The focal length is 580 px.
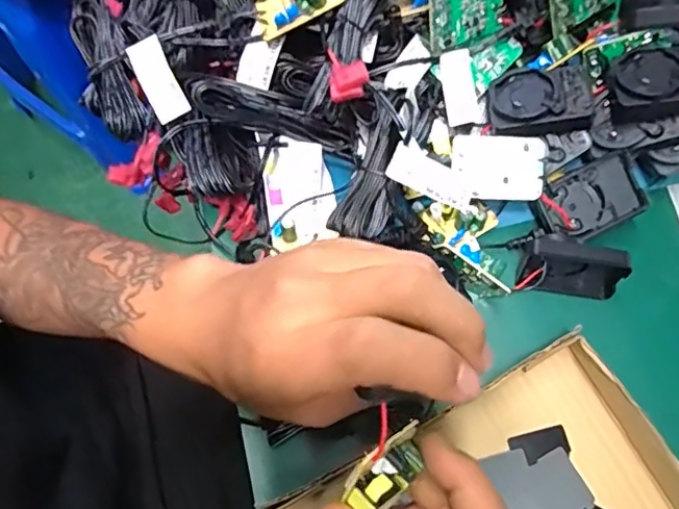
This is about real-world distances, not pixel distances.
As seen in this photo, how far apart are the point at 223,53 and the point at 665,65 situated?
25.5 centimetres

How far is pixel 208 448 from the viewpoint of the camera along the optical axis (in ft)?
1.729

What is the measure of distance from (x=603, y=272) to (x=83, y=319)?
29.6cm

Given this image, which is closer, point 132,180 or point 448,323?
point 448,323

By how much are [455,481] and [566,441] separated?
0.144 metres

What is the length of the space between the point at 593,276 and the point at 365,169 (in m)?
0.152

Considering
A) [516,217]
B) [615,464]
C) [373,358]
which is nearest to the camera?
[373,358]

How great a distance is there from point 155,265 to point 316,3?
0.528ft

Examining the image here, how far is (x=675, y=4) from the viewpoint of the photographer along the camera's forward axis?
1.084ft

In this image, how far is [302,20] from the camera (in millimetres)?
327

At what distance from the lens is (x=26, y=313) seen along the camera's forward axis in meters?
0.348

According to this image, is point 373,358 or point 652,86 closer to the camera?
point 373,358

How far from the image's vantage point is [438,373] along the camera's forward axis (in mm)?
183

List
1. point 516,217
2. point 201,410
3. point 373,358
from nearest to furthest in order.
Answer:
point 373,358 → point 516,217 → point 201,410

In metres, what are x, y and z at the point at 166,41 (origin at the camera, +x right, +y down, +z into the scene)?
(-0.095, -0.117, 0.341)

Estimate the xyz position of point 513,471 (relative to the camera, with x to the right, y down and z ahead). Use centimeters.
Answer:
(9.9, 12.4, 31.6)

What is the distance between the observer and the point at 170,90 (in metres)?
0.348

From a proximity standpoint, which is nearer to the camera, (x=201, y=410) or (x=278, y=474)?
(x=278, y=474)

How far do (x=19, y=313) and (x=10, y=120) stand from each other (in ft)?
4.041

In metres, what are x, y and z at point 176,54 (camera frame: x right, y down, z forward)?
(-0.091, -0.112, 0.347)

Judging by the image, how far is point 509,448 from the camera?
32.2 centimetres

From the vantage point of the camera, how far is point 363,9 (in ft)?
1.069

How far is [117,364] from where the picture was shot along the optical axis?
494mm
